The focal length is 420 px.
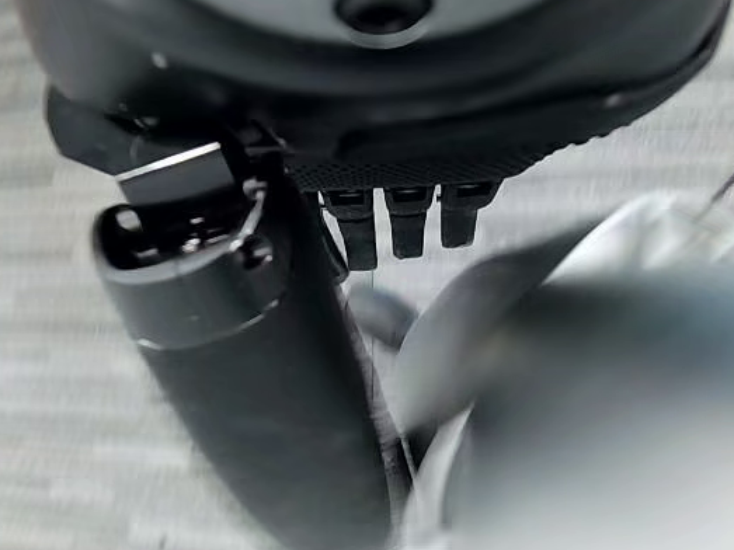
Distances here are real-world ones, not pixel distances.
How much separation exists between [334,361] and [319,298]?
0.036 ft

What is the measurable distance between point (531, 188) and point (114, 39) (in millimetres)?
580

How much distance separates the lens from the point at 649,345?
67 mm

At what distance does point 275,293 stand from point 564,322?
0.175ft

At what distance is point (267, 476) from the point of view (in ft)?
0.240

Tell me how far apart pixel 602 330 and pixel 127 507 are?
0.786 metres

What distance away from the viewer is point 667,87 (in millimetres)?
63

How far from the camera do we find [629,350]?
6.8cm

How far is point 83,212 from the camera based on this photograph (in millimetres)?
679

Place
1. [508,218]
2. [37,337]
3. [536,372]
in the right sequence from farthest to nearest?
[37,337]
[508,218]
[536,372]

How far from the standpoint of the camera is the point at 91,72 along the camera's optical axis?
0.048 meters

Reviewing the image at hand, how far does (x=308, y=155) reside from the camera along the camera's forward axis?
64 millimetres

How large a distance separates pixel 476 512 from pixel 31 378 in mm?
856

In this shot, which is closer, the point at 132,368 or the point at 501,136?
the point at 501,136

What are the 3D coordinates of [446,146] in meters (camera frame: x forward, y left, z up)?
(0.072, -0.013, 0.021)

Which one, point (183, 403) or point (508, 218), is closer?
point (183, 403)

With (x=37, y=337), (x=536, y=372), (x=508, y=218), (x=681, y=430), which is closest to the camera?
(x=681, y=430)

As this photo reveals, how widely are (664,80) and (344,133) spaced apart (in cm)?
4.6

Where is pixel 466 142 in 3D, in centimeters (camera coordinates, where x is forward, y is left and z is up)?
(7.2, -1.6, 2.2)

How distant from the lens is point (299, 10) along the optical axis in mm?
45

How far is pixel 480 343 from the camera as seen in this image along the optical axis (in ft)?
0.333

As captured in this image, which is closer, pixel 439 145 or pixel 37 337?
pixel 439 145

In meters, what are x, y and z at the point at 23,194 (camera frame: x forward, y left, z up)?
(0.703, 0.572, 0.134)
